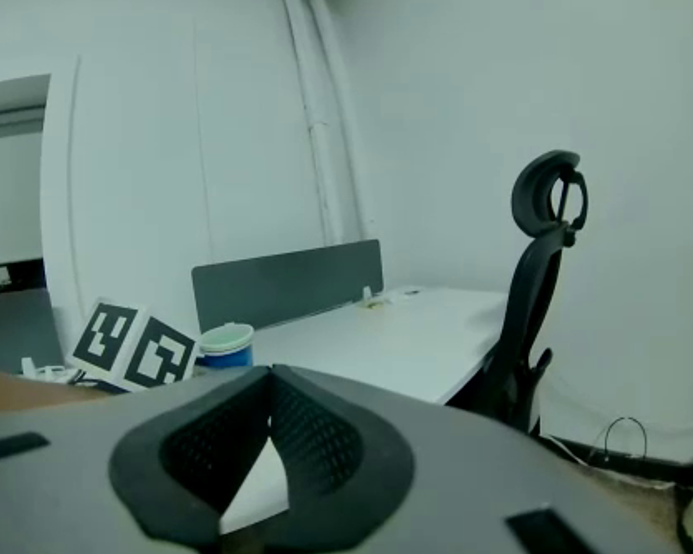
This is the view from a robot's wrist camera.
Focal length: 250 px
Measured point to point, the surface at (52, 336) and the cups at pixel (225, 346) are 650 millimetres apart.
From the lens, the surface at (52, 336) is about 391 millimetres away.
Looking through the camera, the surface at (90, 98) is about 435 millimetres away.
